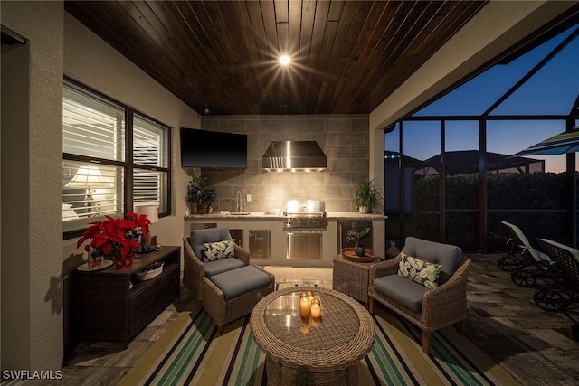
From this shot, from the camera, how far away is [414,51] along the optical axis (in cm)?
232

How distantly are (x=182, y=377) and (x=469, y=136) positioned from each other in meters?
6.08

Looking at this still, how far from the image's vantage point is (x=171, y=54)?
2.42m

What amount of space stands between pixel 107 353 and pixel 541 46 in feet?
24.0

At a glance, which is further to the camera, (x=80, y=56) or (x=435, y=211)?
(x=435, y=211)

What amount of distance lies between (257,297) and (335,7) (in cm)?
294

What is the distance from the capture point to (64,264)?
188 cm

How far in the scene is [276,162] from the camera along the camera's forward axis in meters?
4.14

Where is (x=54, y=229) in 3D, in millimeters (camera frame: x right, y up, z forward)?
(-1832, -282, 1613)

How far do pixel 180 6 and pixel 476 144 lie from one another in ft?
18.5

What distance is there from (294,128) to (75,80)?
337 cm

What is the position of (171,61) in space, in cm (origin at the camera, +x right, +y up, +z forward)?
(-145, 163, 255)

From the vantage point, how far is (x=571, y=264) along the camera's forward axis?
2.24 m

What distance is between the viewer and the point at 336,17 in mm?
1871

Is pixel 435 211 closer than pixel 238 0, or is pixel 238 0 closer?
pixel 238 0

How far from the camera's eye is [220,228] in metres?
3.02

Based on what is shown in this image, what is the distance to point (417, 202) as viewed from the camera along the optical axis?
4508 millimetres

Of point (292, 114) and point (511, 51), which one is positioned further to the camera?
point (292, 114)

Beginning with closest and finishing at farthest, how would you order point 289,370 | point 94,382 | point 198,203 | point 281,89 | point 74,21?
point 289,370, point 94,382, point 74,21, point 281,89, point 198,203

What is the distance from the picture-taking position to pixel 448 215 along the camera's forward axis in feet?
14.8

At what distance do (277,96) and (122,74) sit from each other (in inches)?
84.1

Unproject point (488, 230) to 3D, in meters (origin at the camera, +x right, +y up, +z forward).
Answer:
(4.31, -0.81, 4.49)

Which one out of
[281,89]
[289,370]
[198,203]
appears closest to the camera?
[289,370]
